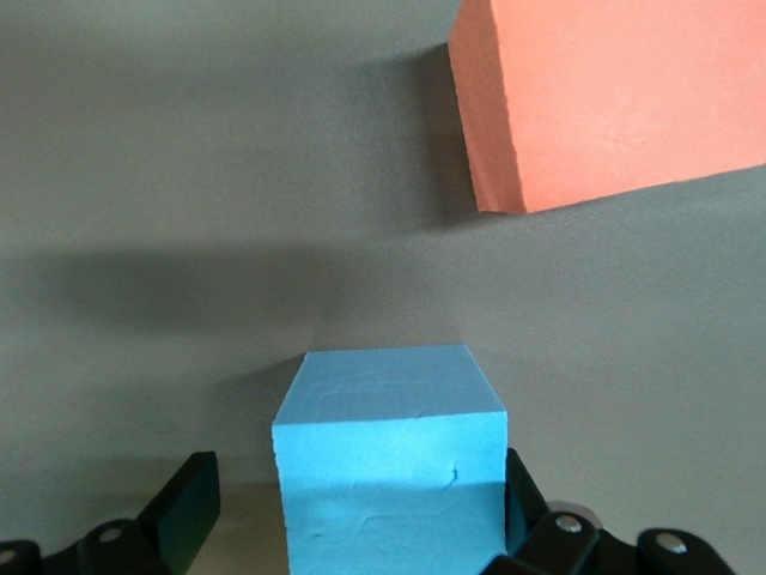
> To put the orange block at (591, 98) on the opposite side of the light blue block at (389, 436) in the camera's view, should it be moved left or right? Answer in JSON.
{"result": "left"}
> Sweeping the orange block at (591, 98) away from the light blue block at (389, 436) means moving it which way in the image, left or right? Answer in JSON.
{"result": "right"}
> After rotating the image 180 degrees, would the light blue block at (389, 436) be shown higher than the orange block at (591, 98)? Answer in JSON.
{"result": "yes"}
